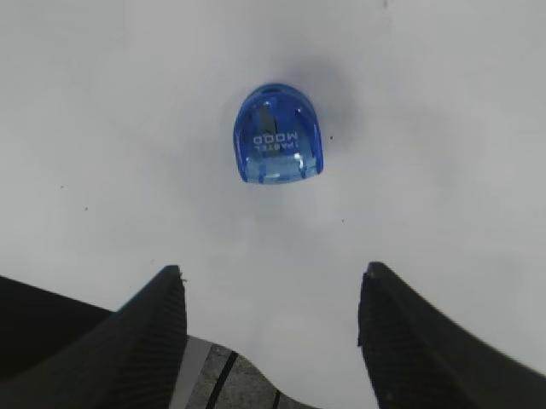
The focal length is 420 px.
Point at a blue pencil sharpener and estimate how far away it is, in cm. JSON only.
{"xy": [277, 144], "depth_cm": 17.2}
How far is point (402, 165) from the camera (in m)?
0.193
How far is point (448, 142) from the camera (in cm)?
18.7
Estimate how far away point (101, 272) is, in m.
0.223
